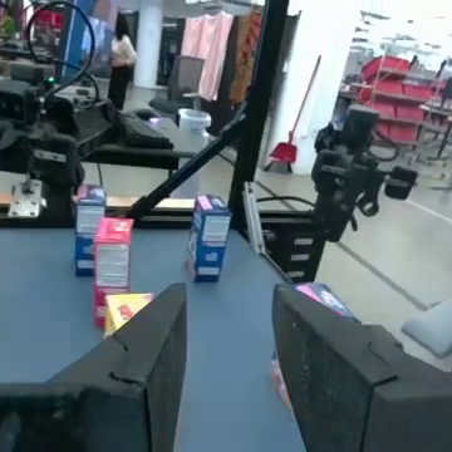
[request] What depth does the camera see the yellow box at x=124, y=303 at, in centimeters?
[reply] approx. 34.6 cm
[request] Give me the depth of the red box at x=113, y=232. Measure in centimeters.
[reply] approx. 47.4 cm
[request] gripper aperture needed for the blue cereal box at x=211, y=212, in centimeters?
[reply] approx. 6.0 cm
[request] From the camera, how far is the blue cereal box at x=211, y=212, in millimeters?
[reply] approx. 595 mm
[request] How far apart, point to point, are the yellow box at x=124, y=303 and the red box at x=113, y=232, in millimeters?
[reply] approx. 145 mm
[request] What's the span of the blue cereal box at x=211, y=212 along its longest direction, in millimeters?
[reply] approx. 135 mm
